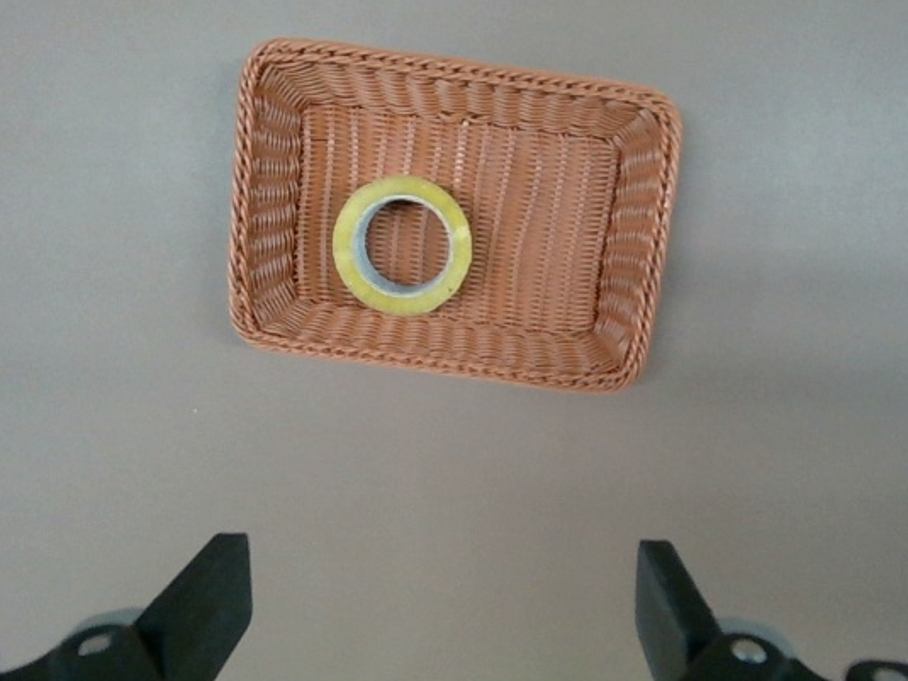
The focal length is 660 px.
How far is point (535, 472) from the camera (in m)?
0.622
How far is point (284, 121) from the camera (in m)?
0.546
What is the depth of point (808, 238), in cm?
58.2
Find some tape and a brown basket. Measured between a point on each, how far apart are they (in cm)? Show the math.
Tape: at (392, 298), depth ≈ 54.6 cm
Brown basket: at (559, 165), depth ≈ 56.9 cm
Gap across the image ≈ 18.2 cm
Depth gap = 56.9 − 54.6 = 2.3 cm
Straight-line distance = √(gap across the image² + depth gap²) = √(18.2² + 2.3²) = 18.3 cm
